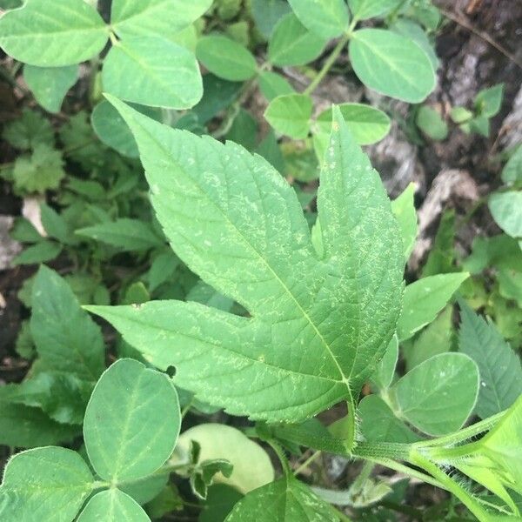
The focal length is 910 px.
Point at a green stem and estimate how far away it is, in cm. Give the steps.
Position in the image: (462, 433)
Endpoints: (413, 447), (505, 412)
Size in the image = sqrt((505 - 413)**2 + (447 - 412)**2) = 98 px
Physical size ~ 3.1 cm
Distance = focal length * physical size / size in the image = 910 * 3.1 / 98 = 28.8 cm
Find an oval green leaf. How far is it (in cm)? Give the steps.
Position in the image: (130, 421)
Endpoints: (119, 479), (143, 364)
Size in the image = sqrt((143 - 119)**2 + (479 - 364)**2) = 117 px
Physical size ~ 4.2 cm
Distance = focal length * physical size / size in the image = 910 * 4.2 / 117 = 32.7 cm
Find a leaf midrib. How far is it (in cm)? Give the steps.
Position in the image: (262, 258)
Endpoints: (142, 125), (348, 391)
Size in the image = sqrt((348 - 142)**2 + (391 - 125)**2) = 336 px
Physical size ~ 11.4 cm
Distance = focal length * physical size / size in the image = 910 * 11.4 / 336 = 30.9 cm
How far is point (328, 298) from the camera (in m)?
0.292
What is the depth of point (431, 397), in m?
0.373
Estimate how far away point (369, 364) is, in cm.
30.4
